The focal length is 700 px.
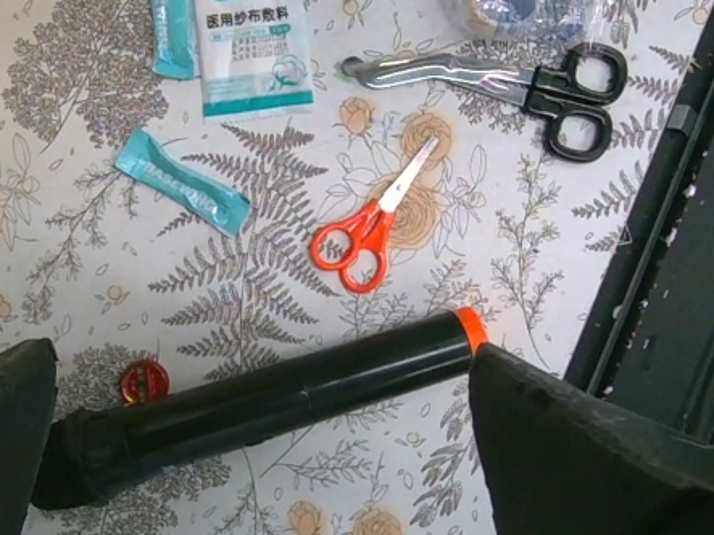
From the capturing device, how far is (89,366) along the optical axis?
0.363 meters

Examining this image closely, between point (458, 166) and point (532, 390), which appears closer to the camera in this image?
point (532, 390)

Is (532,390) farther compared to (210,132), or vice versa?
(210,132)

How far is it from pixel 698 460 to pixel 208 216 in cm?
30.3

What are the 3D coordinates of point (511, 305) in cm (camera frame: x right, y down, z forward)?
(8.1, 2.0, 38.4)

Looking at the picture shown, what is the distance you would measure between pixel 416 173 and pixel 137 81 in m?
0.158

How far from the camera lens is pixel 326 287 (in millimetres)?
375

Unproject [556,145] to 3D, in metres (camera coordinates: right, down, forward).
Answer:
(0.103, -0.064, 0.380)

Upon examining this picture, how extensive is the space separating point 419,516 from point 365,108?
0.222m

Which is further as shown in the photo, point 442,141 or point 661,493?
point 442,141

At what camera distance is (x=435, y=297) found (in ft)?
1.248

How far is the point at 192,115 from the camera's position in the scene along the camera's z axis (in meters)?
0.366

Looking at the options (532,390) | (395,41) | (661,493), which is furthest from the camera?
(395,41)

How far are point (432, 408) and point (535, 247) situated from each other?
4.03 inches

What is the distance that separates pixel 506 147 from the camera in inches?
15.05

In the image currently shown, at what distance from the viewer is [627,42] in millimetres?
387

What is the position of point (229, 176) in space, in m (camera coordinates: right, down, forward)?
(-0.069, -0.049, 0.369)

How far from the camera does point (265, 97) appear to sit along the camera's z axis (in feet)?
1.206

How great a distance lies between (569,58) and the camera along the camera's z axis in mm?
381

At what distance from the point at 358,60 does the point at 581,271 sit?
0.163 metres

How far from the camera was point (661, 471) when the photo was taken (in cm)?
8.5

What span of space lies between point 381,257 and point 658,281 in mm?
148

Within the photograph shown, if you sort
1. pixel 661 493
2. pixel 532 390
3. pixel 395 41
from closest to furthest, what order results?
pixel 661 493, pixel 532 390, pixel 395 41
